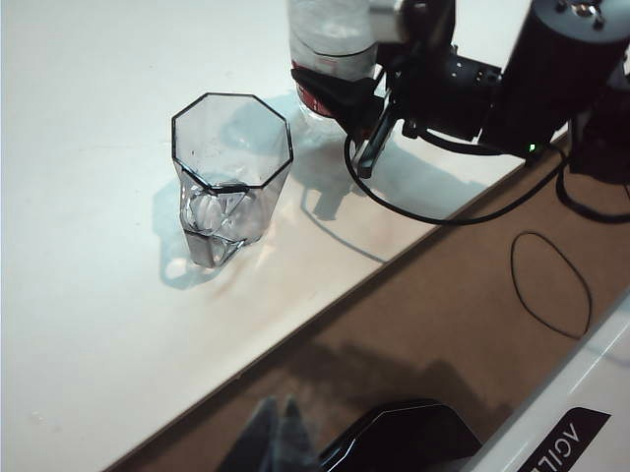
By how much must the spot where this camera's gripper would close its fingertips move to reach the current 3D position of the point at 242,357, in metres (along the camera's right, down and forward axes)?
(-0.051, 0.053, 0.241)

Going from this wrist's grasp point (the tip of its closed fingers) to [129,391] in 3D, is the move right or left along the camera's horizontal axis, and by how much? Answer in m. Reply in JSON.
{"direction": "left", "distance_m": 0.125}

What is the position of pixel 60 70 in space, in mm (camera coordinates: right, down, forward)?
(-243, -154, 415)

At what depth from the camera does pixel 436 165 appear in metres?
0.454

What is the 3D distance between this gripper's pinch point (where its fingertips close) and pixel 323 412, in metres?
0.845

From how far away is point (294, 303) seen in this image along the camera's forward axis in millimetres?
362

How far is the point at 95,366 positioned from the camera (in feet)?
1.030

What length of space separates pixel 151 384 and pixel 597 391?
1.033 feet

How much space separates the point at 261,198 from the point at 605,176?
0.248 m

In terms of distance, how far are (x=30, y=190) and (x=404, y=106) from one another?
302 mm

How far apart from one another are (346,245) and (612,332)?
0.218m

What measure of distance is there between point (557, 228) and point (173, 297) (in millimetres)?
1178

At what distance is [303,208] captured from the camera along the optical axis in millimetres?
402

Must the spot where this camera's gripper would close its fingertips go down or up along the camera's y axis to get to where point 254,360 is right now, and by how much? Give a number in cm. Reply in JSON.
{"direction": "down", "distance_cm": 5.5}

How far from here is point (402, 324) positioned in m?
1.007

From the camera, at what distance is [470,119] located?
0.327 m

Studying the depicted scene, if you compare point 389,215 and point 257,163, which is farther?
point 389,215

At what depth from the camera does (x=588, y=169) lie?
32.8cm

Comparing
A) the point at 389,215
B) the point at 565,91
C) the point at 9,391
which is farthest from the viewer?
the point at 389,215

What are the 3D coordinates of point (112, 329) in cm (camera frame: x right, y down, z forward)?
(-15.3, 6.7, 32.6)

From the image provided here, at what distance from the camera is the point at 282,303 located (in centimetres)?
36.0

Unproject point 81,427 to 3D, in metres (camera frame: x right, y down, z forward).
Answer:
(-0.160, 0.126, 0.296)

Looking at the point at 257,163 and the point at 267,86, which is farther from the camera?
the point at 267,86

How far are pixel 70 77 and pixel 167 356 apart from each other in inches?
10.92

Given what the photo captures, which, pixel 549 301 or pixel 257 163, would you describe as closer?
pixel 257 163

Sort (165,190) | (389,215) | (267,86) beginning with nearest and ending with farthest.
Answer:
(165,190) → (389,215) → (267,86)

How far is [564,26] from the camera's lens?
0.243 metres
